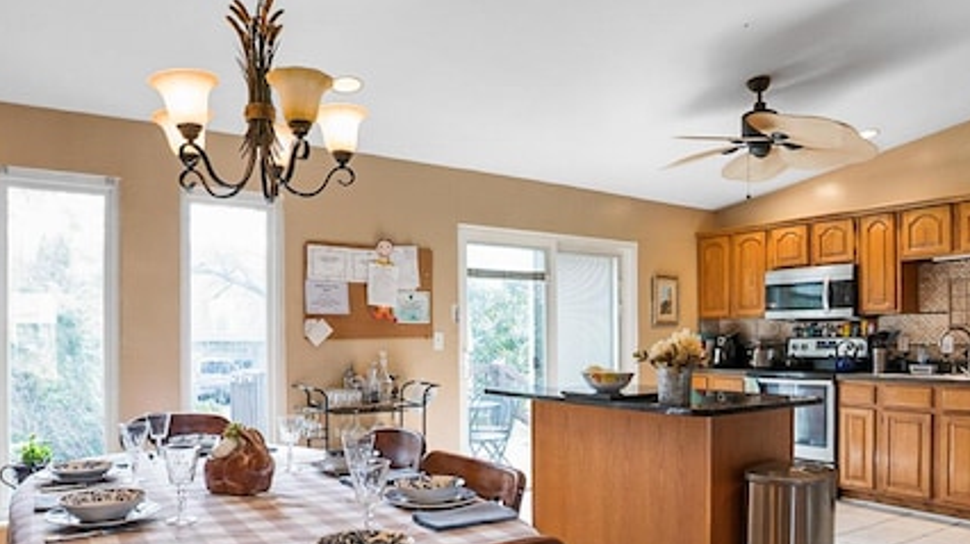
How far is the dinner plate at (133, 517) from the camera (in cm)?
173.4
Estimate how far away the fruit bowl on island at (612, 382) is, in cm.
352.7
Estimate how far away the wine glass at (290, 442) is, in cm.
230.7
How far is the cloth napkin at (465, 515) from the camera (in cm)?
177.1
